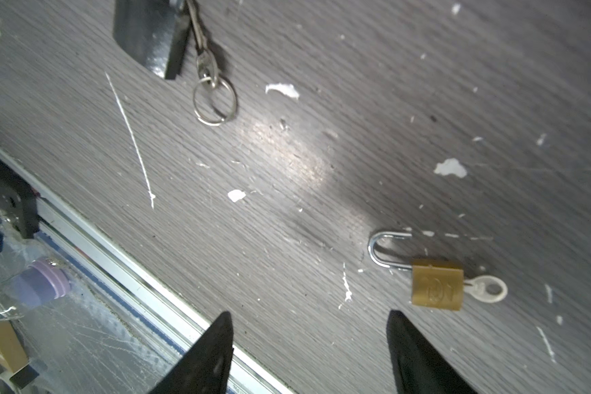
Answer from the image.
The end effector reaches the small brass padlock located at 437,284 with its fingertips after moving fifty-six millimetres right, eight millimetres up and ten millimetres forward.
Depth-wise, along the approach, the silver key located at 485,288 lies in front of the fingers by eleven millimetres.
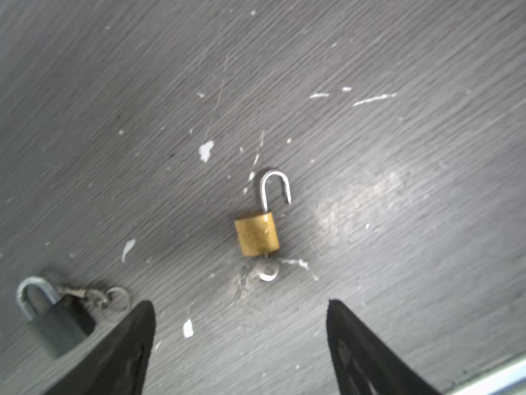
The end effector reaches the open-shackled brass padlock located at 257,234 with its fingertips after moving eleven millimetres right, fourteen millimetres up and thirty-four millimetres forward.
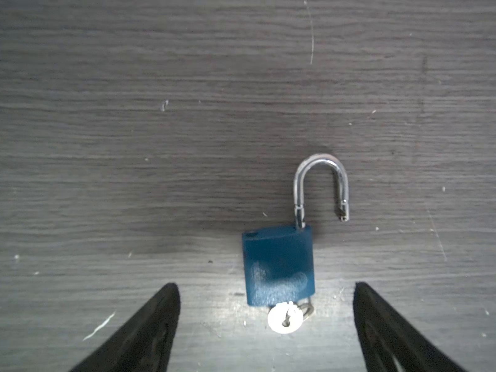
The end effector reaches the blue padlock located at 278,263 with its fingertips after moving nine millimetres right, three millimetres up and fifteen millimetres forward.
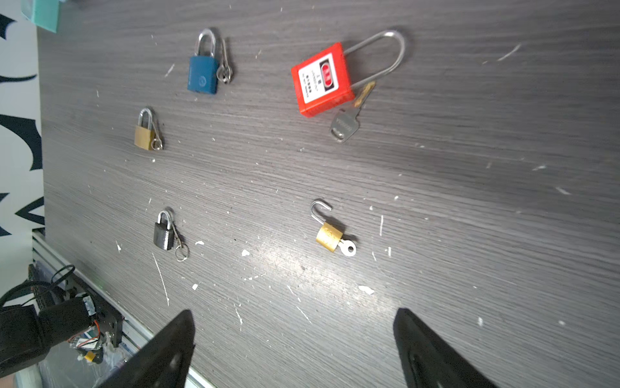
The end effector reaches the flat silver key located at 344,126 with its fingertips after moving forty-five millimetres right, fifty-three millimetres up and one hundred thirty-four millimetres forward.
